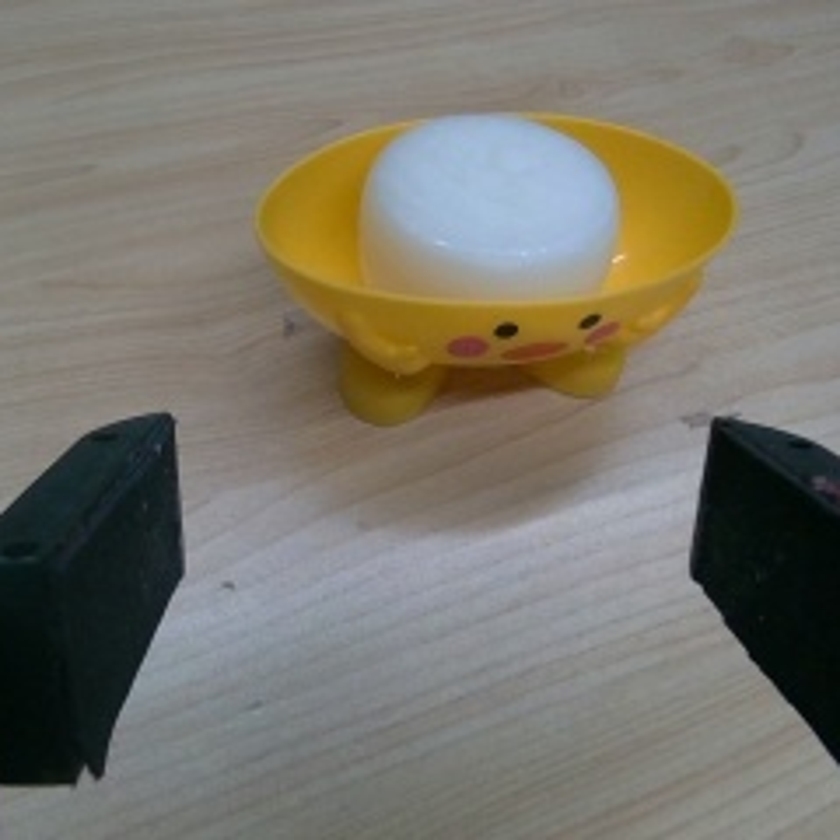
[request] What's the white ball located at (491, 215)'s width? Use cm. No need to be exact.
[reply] 6 centimeters.
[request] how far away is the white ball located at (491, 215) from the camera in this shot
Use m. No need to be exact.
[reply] 0.18 meters.
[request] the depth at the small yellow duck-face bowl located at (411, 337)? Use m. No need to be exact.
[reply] 0.18 meters.
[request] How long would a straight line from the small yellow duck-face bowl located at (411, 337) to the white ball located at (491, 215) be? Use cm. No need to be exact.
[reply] 3 centimeters.
